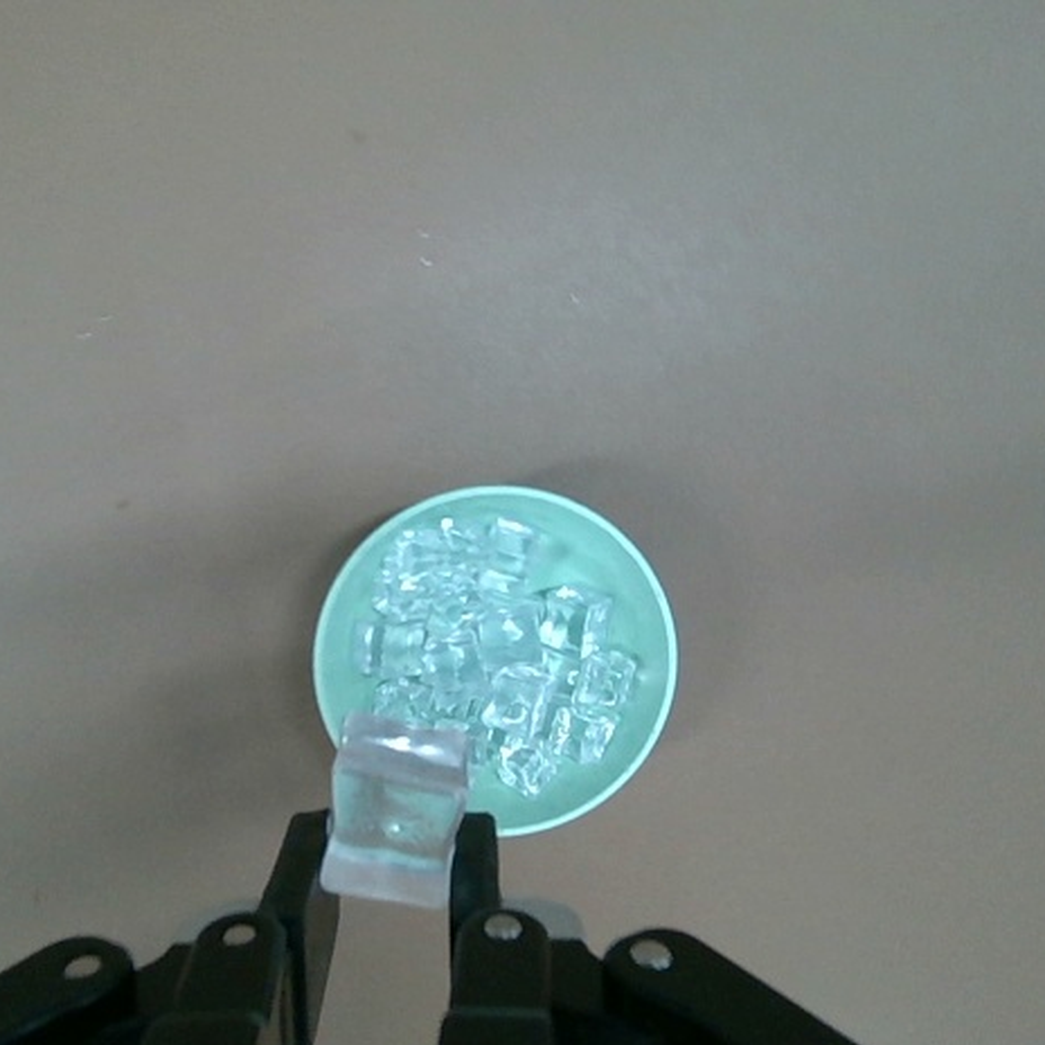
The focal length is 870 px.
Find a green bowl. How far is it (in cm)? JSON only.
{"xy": [586, 552], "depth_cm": 34.7}
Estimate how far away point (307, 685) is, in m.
0.377
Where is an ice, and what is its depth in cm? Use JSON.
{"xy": [402, 775], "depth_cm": 15.1}
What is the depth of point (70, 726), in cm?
37.9
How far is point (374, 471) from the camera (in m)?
0.363
